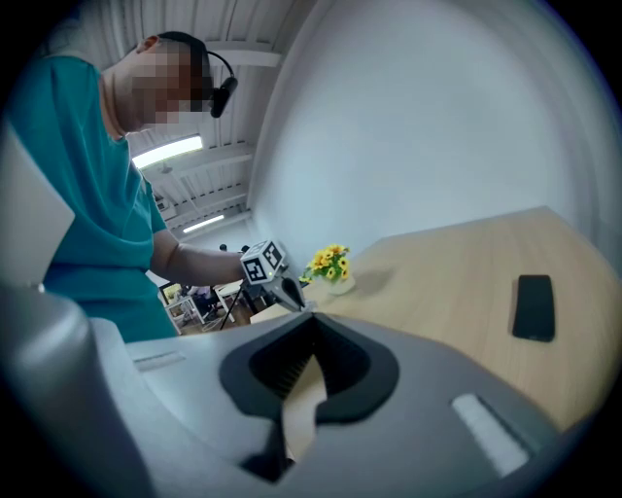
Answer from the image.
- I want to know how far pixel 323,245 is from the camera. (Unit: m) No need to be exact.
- 1.8 m
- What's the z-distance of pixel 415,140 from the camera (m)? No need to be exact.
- 0.6 m
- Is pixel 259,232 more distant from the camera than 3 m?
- yes
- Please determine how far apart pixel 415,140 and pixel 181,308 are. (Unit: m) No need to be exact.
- 5.7 m
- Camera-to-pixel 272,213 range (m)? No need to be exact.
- 3.0 m
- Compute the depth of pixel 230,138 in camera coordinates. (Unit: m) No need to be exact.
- 2.0 m
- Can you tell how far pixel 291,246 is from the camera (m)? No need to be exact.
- 2.9 m
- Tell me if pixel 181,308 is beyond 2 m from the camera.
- yes
